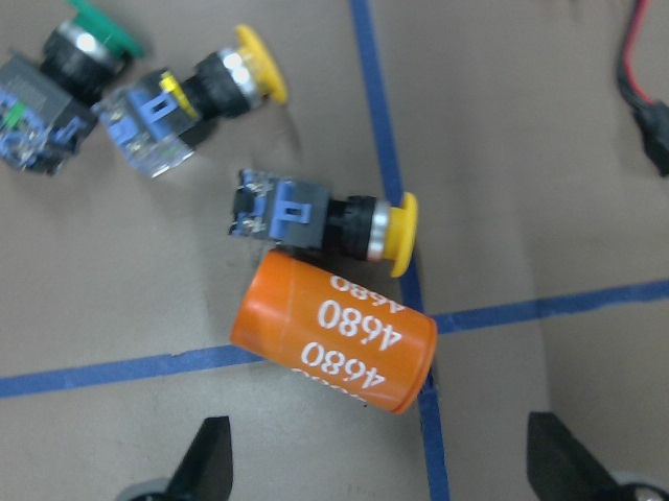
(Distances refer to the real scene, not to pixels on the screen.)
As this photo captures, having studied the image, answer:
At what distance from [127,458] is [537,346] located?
20.9cm

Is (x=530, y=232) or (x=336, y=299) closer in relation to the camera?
(x=336, y=299)

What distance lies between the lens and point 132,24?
240mm

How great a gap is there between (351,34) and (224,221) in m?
0.11

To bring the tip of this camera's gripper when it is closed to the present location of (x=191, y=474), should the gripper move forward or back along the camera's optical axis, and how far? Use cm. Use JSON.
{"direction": "back", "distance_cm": 4.6}

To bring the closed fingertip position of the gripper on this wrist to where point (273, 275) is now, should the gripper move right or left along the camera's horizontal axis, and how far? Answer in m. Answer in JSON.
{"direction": "left", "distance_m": 0.039}

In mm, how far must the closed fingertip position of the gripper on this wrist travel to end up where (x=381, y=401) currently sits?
45

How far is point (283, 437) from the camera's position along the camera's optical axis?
0.24m

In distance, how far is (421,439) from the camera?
242 millimetres

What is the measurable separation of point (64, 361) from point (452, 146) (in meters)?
0.22

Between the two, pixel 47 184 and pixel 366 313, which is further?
pixel 47 184

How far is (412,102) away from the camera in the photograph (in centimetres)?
24.6

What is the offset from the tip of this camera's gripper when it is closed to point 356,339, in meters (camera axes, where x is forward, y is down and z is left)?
(0.040, -0.021, 0.004)

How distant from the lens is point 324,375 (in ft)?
0.67

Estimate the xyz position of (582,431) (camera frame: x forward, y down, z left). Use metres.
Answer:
(0.248, 0.092, -0.126)

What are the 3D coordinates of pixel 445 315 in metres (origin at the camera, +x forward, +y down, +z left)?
(0.245, 0.032, -0.055)

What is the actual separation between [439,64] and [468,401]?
0.17 meters

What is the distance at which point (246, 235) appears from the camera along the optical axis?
0.694ft

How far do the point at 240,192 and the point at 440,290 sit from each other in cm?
11.0

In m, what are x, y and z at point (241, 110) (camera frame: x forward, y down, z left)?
(0.221, -0.065, 0.043)

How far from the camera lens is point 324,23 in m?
0.24

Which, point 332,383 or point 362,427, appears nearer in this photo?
point 332,383

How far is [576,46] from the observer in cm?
25.3

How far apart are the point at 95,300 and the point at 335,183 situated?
0.422 ft

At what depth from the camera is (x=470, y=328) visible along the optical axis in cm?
24.5
